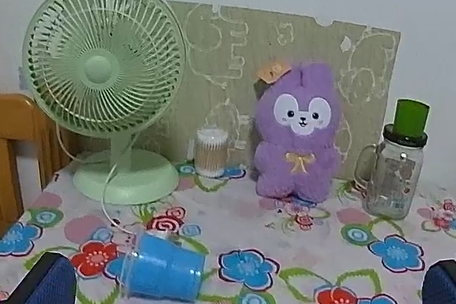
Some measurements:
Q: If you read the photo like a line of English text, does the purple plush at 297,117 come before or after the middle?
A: After.
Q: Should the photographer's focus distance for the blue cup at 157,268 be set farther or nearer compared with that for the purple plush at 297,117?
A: Nearer.
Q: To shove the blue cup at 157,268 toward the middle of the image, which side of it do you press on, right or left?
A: Left.
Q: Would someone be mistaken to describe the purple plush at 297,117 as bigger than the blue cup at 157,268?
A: No.
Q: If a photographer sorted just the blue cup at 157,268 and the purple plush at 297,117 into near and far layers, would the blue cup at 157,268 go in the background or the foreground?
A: The foreground.
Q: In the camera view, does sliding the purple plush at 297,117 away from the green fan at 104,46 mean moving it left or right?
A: Right.
